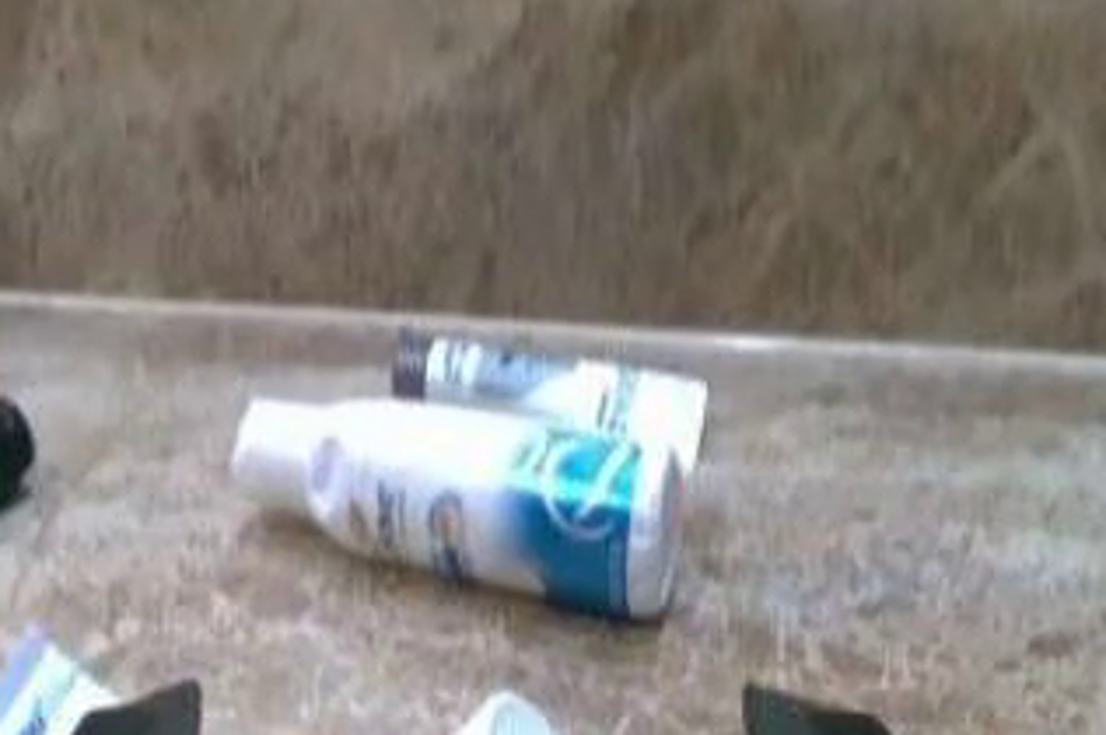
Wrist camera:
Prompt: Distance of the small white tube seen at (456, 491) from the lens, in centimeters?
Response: roughly 33.1cm

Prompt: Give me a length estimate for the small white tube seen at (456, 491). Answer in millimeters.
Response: roughly 140mm

